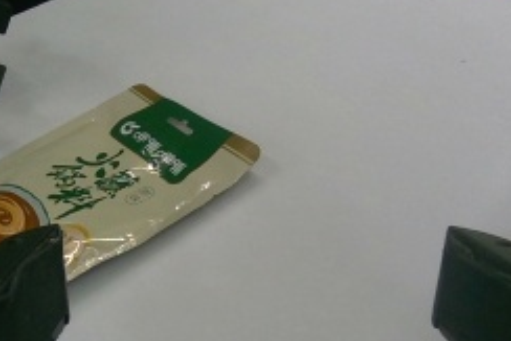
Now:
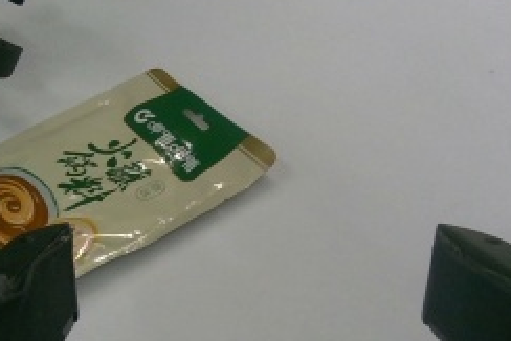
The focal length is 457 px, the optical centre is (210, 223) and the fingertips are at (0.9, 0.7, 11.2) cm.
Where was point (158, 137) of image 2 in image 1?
[144, 145]
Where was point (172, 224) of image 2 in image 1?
[163, 224]
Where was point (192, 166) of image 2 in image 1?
[179, 169]
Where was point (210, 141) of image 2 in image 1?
[195, 144]
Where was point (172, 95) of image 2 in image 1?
[156, 106]
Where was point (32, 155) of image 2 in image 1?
[22, 172]
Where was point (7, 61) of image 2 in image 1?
out of view
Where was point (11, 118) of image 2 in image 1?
[1, 141]
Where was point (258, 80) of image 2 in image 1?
[238, 86]
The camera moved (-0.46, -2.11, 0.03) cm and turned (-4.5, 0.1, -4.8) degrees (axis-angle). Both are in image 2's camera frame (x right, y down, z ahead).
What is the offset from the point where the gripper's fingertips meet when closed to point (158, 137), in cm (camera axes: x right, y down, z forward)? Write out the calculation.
Match in image 1: (144, 145)
Lens distortion: small
Corrected for the turn = (144, 145) rotated by (4.5, -0.1, 4.8) degrees = (150, 102)
Parallax in y = 102 - 137 = -35 px
Pixels from centre = 102 - 223 = -121 px
Depth = (focal length * move down - pixels from centre * move ahead) / parallax = (457 * (-2.11) - (-121) * 0.03) / (-35) = (-964.27 - (-3.63)) / (-35) = -960.64 / (-35) = 27.4 cm
Right of the camera = (x - centre x) * depth / focal length = (158 - 210) * 27.4 / 457 = -3.1 cm
Down from the camera = (y - centre y) * depth / focal length = (137 - 223) * 27.4 / 457 = -5.2 cm
From the fingertips = (right, down, depth) - fingertips = (-3.1, -5.2, 27.4) - (0.9, 0.7, 11.2) = (-4.0, -5.9, 16.2) cm
If I closed now, would that point be between the fingertips? no
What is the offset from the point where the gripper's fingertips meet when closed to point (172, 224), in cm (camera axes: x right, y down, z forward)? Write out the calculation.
Match in image 1: (163, 224)
Lens distortion: small
Corrected for the turn = (163, 224) rotated by (4.5, -0.1, 4.8) degrees = (164, 184)
Parallax in y = 184 - 224 = -40 px
Pixels from centre = 184 - 223 = -39 px
Depth = (focal length * move down - pixels from centre * move ahead) / parallax = (457 * (-2.11) - (-39) * 0.03) / (-40) = (-964.27 - (-1.17)) / (-40) = -963.1 / (-40) = 24.1 cm
Right of the camera = (x - centre x) * depth / focal length = (172 - 210) * 24.1 / 457 = -2.0 cm
Down from the camera = (y - centre y) * depth / focal length = (224 - 223) * 24.1 / 457 = 0.1 cm
From the fingertips = (right, down, depth) - fingertips = (-2.0, 0.1, 24.1) - (0.9, 0.7, 11.2) = (-2.9, -0.6, 12.9) cm
If I closed now, would that point be between the fingertips? no
